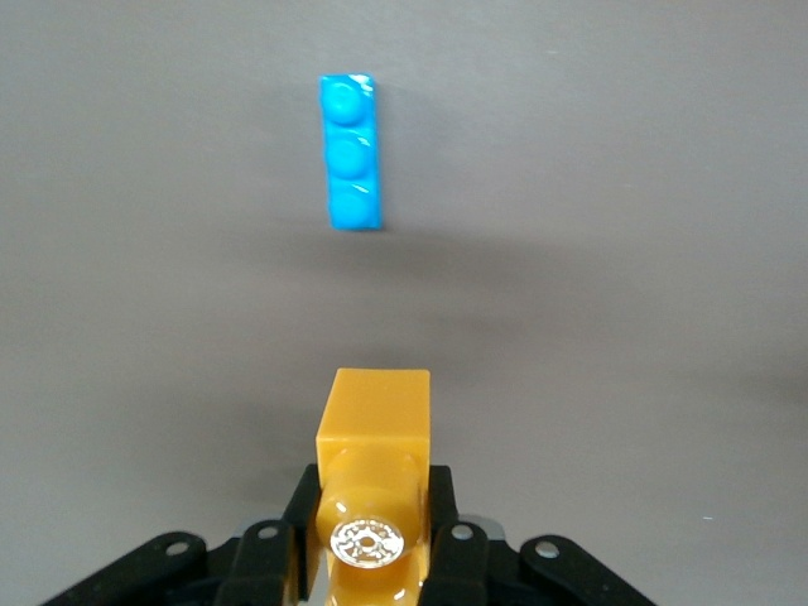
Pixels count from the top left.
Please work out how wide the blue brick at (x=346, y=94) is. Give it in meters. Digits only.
0.034
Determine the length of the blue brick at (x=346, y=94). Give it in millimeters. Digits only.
91
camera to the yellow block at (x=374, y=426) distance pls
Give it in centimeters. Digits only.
13.8
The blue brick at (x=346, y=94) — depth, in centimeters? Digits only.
28.8
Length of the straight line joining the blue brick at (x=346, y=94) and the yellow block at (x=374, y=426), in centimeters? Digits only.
22.1
